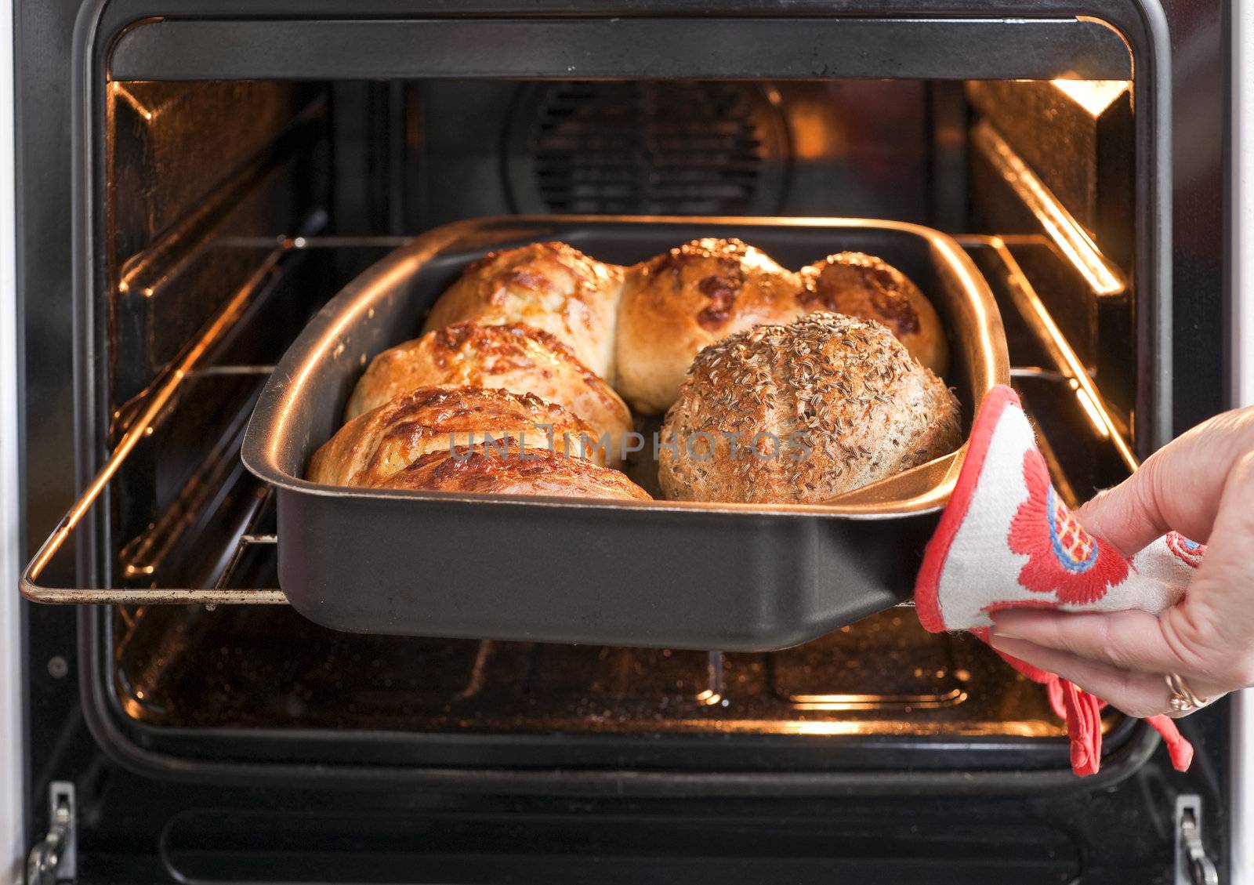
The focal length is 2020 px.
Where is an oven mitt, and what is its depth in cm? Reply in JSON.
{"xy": [1038, 563], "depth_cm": 72.2}
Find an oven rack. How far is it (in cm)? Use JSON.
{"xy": [261, 497], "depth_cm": 92.6}
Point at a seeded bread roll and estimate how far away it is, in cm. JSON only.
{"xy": [802, 414], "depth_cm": 82.2}
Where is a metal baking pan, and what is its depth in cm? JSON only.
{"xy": [599, 542], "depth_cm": 71.1}
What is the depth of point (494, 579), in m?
0.721
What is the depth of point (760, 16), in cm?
82.9
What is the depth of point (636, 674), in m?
0.993
